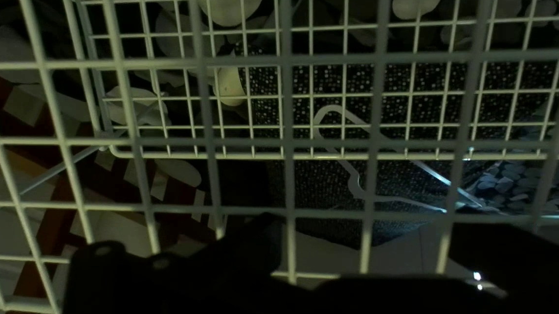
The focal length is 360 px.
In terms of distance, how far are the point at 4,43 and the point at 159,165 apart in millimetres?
567

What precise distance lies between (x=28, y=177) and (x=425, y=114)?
2.398 ft

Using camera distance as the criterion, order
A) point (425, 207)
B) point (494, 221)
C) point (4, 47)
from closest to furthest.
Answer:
point (494, 221)
point (4, 47)
point (425, 207)

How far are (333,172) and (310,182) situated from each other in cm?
5.6

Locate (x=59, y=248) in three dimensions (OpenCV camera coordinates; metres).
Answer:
(-0.467, 0.195, 0.764)

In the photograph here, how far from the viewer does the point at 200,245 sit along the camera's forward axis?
3.769 ft

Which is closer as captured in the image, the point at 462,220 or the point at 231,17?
the point at 462,220

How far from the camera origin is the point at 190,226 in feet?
3.681

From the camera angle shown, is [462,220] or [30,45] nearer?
[462,220]

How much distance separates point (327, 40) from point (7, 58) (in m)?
0.431

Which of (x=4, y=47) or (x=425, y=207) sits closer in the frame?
(x=4, y=47)

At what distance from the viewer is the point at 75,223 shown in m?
0.809

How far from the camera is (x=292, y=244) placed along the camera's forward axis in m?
0.120

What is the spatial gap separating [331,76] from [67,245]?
2.246 feet

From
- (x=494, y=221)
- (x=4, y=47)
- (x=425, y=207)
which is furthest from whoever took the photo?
(x=425, y=207)

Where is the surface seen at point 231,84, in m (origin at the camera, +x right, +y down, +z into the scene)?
(-0.076, -0.115, 0.567)

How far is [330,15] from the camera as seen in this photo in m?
0.471

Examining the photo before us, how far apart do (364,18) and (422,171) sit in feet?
0.876

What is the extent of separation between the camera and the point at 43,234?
2.495ft

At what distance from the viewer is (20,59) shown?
48.2 cm

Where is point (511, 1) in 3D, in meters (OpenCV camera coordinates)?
(0.297, -0.200, 0.457)

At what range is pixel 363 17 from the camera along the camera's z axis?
480 millimetres

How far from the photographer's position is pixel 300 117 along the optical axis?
54.9 cm
